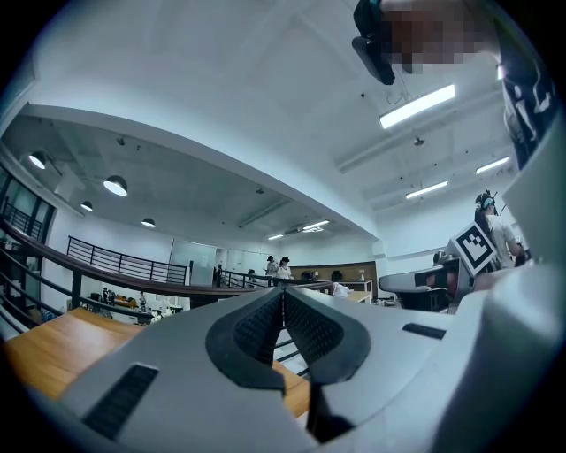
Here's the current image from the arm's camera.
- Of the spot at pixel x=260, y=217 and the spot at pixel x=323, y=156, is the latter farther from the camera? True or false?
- false
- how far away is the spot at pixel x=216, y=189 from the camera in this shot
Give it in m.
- Maybe 4.05m.
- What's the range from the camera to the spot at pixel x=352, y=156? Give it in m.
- It's roughly 2.77m from the lens.
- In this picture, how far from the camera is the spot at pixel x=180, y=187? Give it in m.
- The camera is 3.78m from the spot at pixel x=180, y=187.
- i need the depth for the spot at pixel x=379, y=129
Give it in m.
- 2.03m or so.
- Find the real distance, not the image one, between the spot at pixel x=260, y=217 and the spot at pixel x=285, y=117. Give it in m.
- ~3.96m
